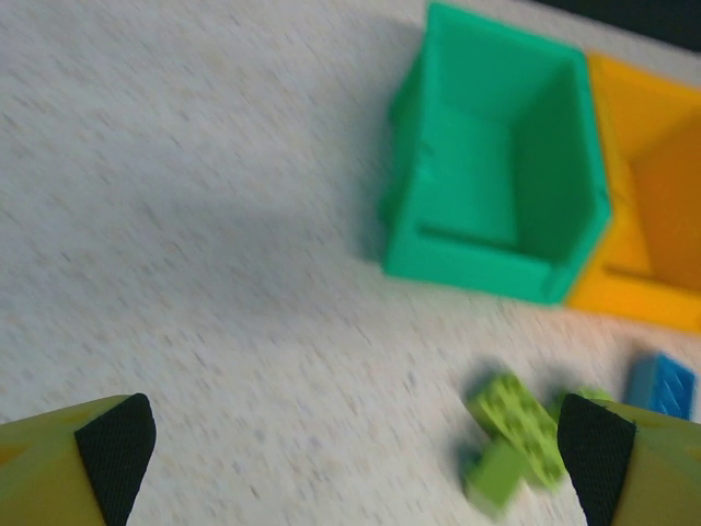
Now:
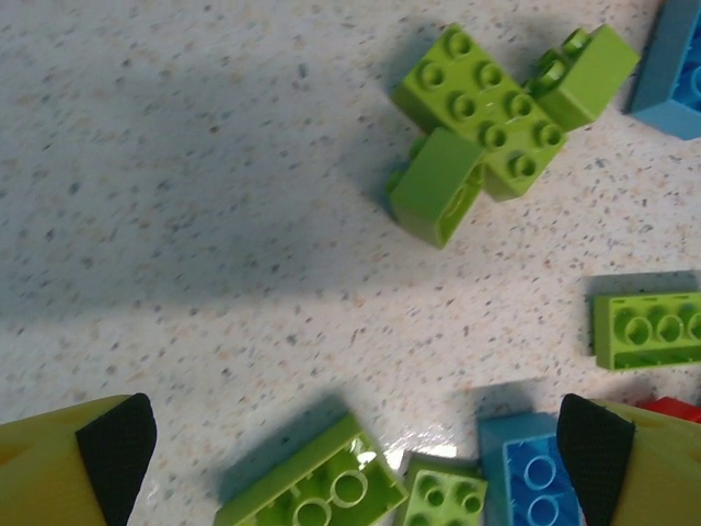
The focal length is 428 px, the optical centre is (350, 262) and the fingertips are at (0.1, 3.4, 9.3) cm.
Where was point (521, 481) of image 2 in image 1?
out of view
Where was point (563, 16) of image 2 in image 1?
[571, 364]
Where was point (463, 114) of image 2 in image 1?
[515, 430]
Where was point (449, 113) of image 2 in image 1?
[506, 427]
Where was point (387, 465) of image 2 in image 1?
out of view
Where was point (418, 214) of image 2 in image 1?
[490, 499]
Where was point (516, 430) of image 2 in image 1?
out of view
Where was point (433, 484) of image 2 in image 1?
out of view
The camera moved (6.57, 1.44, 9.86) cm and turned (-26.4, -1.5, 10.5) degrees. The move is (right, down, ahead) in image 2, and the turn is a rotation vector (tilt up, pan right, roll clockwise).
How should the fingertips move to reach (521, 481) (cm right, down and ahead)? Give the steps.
Match in image 1: out of view, so can't triangulate
Depth by eye ≈ 16.6 cm
Right of the camera = (x - centre x) × depth / focal length = (521 - 350) × 16.6 / 428 = 6.6 cm
Down from the camera = (y - centre y) × depth / focal length = (481 - 262) × 16.6 / 428 = 8.5 cm
From the fingertips = (right, down, depth) - fingertips = (6.6, 8.5, 16.6) - (0.1, 3.4, 9.3) = (6.5, 5.1, 7.3) cm
Between the fingers? no
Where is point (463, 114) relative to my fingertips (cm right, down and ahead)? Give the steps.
Match in image 1: (515, 430)
Lens distortion: small
With the camera's turn undone = (515, 430) rotated by (26.4, 1.5, -10.5) degrees = (528, 194)
Parallax in y = 194 - 114 = 80 px
Pixels from centre = 194 - 262 = -68 px
Depth = (focal length × move down - pixels from centre × move ahead) / parallax = (428 × 1.44 - (-68) × 9.86) / 80 = (616.32 - (-670.48)) / 80 = 1286.8 / 80 = 16.1 cm
Right of the camera = (x - centre x) × depth / focal length = (463 - 350) × 16.1 / 428 = 4.3 cm
Down from the camera = (y - centre y) × depth / focal length = (114 - 262) × 16.1 / 428 = -5.6 cm
From the fingertips = (right, down, depth) - fingertips = (4.3, -5.6, 16.1) - (0.1, 3.4, 9.3) = (4.2, -9.0, 6.8) cm
Between the fingers? no
